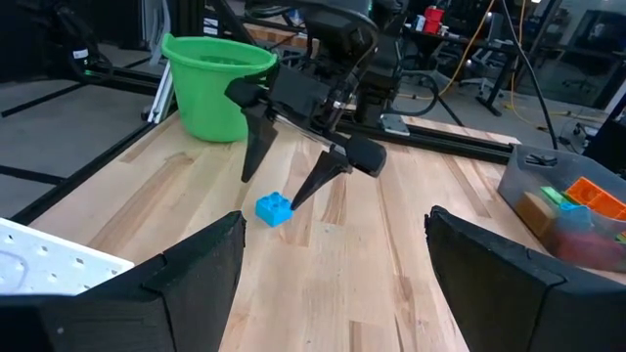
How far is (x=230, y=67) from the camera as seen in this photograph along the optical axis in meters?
0.417

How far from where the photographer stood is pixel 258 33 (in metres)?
1.533

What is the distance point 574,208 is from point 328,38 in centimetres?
36.3

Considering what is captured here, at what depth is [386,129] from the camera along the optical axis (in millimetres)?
631

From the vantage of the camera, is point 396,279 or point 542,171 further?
point 542,171

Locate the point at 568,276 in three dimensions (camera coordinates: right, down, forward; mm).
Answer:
(51, 20, 62)

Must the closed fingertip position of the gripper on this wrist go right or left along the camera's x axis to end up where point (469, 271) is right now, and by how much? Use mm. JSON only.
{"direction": "right", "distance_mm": 30}

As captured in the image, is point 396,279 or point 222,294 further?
point 396,279

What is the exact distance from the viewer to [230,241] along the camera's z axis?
0.089 m

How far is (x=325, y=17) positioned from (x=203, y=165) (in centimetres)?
27.4

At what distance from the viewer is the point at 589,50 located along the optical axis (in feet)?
14.551

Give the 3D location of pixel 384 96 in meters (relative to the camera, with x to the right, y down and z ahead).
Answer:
(0.137, -0.143, 0.591)

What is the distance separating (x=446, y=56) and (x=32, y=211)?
14.447ft

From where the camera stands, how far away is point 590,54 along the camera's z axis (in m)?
4.447

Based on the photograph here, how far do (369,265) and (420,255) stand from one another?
0.229 ft

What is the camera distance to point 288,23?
5.314 ft

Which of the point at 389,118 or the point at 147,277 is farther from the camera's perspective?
the point at 389,118

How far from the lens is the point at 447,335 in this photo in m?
0.284

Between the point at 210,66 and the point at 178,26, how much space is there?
198 mm

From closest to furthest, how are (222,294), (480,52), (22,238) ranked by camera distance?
(222,294) → (22,238) → (480,52)

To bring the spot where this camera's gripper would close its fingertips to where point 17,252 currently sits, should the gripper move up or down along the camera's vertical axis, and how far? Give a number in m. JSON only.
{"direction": "down", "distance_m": 0.022}

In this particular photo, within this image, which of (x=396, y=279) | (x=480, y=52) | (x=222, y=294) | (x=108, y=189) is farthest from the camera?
(x=480, y=52)

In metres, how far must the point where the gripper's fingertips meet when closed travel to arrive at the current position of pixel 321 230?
0.272

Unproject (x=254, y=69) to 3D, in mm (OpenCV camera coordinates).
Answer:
(-77, -142, 436)

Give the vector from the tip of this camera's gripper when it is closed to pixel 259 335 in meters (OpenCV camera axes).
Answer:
(-0.052, 0.112, 0.145)

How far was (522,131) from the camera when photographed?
11.172ft

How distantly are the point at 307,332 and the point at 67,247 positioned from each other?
187mm
